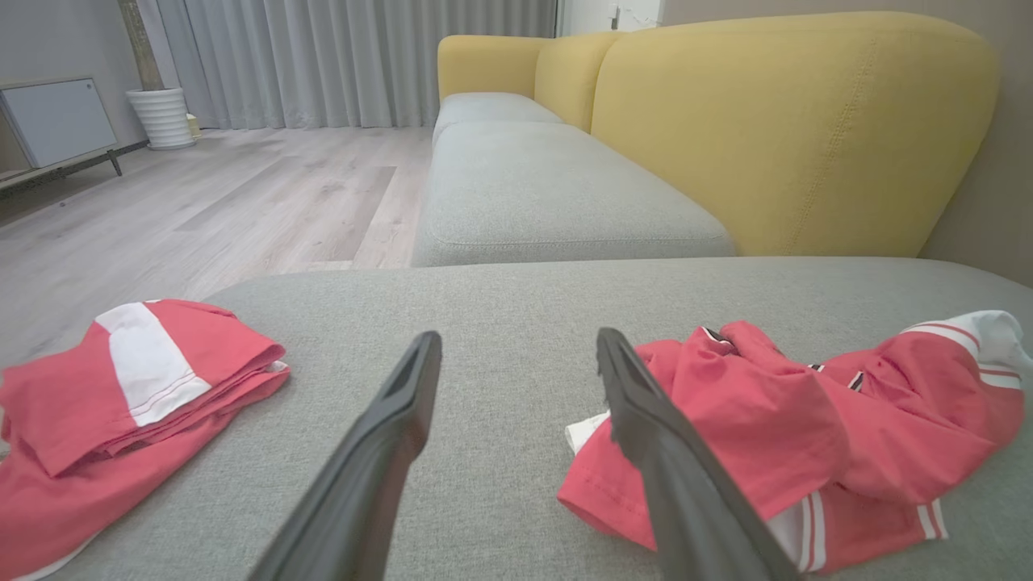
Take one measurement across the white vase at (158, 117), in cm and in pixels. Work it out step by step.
Real span ≈ 28.4 cm
Edges: (142, 122), (187, 111)
Span in the image = √((187 - 142)² + (122 - 111)²) = 46 px
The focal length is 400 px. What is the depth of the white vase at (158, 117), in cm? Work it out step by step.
Depth = focal length · real span / span in the image = 400 · 28.4 / 46 = 247.0 cm
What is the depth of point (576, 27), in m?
2.652
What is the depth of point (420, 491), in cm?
22.1
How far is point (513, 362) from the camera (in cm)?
30.9
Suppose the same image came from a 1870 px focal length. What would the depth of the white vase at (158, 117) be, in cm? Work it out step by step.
Depth = focal length · real span / span in the image = 1870 · 28.4 / 46 = 1154.5 cm
